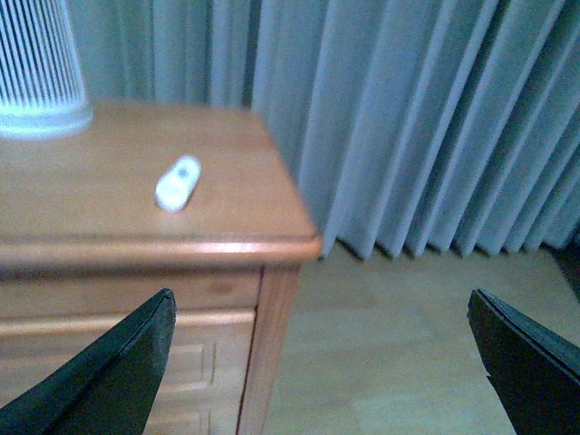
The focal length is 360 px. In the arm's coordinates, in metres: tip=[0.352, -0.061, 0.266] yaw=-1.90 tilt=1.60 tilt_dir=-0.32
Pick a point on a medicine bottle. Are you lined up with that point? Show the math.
Medicine bottle: at (177, 182)
Where the gripper would land if lowered vertically: below the image
Error right in the image ≈ -0.106 m
Error up in the image ≈ 0.231 m
Image right, in the arm's axes = (cos(yaw), sin(yaw)) = (cos(-1.90), sin(-1.90)) = (-0.323, -0.946)
Image up, in the arm's axes = (-sin(yaw), cos(yaw)) = (0.946, -0.323)
Move = error right × image right + error up × image up = -0.106 × (-0.323, -0.946) + 0.231 × (0.946, -0.323) = (0.253, 0.026) m
Target = tip + move = (0.352, -0.061) + (0.253, 0.026) = (0.605, -0.035) m
Length of the move = √(0.253² + 0.026²) = 0.254 m
Lined up (within 0.02 m)? 0.254 ≥ 0.02, so no
